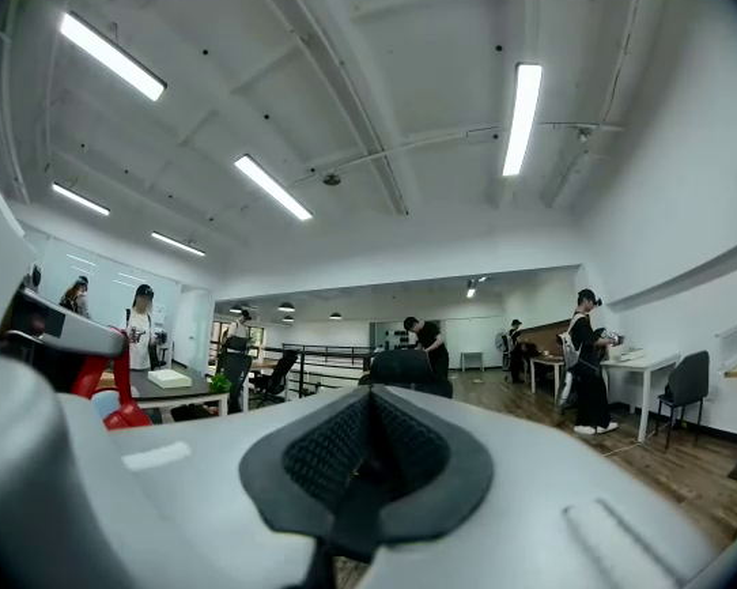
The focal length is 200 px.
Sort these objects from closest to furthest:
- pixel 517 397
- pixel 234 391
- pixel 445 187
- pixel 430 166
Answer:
pixel 234 391 < pixel 430 166 < pixel 445 187 < pixel 517 397

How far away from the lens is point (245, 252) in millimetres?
5062

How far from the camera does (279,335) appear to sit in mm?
5948

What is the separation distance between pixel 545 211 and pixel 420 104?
8.705 ft

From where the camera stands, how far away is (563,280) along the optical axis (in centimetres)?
332.0

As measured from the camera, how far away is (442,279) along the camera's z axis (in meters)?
3.154

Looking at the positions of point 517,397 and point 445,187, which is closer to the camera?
point 445,187

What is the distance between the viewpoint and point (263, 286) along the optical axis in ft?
14.781

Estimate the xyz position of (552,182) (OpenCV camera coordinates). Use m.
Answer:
(2.857, -1.696, 2.268)

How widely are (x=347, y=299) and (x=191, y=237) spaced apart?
4.682 meters

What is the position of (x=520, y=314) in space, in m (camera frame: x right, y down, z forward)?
(4.191, 0.605, 4.925)

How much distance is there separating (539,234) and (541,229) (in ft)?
0.401

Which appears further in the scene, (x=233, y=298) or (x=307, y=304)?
(x=307, y=304)

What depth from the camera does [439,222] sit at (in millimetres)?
3292

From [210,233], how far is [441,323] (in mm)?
6787

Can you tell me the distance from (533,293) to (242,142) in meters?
7.172

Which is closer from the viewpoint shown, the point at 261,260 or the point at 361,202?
the point at 361,202

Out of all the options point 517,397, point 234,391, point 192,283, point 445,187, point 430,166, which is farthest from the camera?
point 192,283

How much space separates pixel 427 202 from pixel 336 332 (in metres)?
4.017

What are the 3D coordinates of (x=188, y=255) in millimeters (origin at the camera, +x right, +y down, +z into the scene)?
(-4808, -996, 4407)

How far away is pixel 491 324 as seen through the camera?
5.414 metres

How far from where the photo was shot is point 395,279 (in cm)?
338.4

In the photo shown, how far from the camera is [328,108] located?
1.805 m
